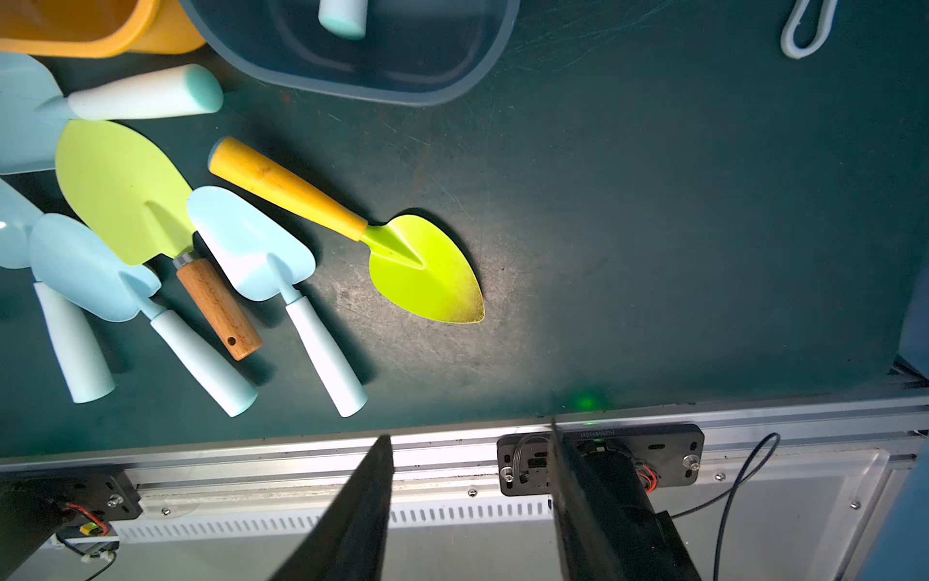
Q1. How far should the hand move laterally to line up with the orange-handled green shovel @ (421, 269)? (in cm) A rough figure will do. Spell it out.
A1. Left by four centimetres.

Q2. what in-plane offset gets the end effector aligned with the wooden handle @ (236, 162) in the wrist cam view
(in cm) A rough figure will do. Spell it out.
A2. Left by fifteen centimetres and up by five centimetres.

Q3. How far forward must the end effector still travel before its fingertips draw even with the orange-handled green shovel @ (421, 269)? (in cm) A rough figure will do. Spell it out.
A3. Eighteen centimetres.

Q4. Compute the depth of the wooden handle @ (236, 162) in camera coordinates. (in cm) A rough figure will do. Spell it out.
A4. Twenty-one centimetres.

